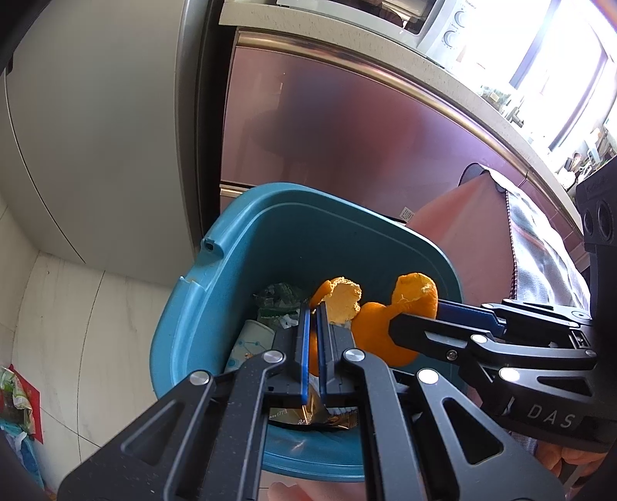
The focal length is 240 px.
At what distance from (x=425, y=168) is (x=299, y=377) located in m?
0.484

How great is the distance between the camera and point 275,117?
0.362 metres

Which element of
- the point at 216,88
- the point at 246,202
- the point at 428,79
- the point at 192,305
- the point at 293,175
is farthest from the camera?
the point at 293,175

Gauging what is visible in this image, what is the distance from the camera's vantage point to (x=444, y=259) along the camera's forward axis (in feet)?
0.632

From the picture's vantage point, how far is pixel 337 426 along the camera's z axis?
0.188 metres

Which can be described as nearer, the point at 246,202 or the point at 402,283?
the point at 402,283

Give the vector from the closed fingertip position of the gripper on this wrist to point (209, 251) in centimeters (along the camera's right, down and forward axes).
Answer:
(-6.6, -3.2, 1.4)

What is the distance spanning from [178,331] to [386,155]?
0.439 metres

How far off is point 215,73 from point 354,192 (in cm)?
37.1

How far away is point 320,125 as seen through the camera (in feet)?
1.228

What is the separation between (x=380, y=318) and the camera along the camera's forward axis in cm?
13.2

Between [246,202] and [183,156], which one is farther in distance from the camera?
[183,156]

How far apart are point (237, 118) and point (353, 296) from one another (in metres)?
0.376

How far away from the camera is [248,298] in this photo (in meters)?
0.241

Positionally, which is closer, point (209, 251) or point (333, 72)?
point (209, 251)

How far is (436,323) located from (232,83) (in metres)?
0.413

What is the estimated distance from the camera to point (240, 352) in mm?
228

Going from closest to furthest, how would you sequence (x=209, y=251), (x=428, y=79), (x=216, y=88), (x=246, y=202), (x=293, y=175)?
1. (x=209, y=251)
2. (x=246, y=202)
3. (x=428, y=79)
4. (x=216, y=88)
5. (x=293, y=175)

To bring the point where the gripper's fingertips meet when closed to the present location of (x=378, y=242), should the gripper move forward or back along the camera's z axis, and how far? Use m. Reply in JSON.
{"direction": "forward", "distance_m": 0.078}

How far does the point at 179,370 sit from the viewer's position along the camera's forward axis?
0.095m

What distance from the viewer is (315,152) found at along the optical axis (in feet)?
1.388

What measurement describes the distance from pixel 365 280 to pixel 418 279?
0.423ft

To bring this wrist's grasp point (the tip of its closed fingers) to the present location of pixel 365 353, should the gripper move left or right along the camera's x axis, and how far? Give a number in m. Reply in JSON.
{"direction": "right", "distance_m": 0.019}

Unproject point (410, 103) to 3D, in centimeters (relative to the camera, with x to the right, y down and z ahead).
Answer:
(16.5, -24.4, 32.3)

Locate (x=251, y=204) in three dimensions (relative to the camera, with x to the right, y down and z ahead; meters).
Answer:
(-0.044, -0.032, 0.166)

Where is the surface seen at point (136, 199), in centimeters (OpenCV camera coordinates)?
(-36.4, -10.1, 38.6)

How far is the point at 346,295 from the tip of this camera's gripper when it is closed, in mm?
22
